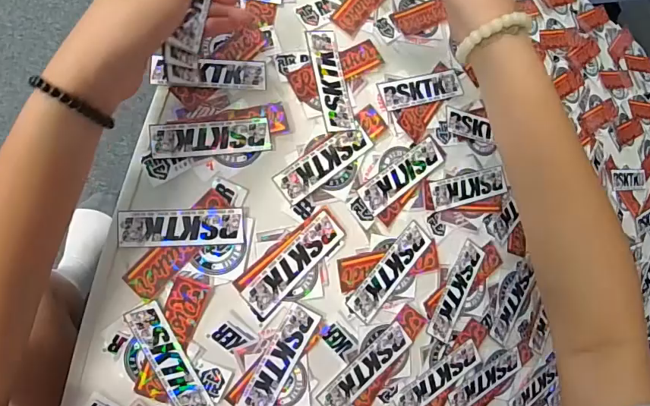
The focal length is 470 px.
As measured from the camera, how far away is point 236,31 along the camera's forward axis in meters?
0.328

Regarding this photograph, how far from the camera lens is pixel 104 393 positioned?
261 millimetres

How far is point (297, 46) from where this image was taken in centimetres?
34.6

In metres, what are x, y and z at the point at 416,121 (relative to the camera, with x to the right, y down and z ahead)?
(0.075, -0.065, 0.372)

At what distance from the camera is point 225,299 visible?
30.1 centimetres

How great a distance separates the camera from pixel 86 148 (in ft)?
0.701

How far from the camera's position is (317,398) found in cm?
31.1

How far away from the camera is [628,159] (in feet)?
1.584

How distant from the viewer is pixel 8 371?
203 mm

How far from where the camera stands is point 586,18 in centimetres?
49.2
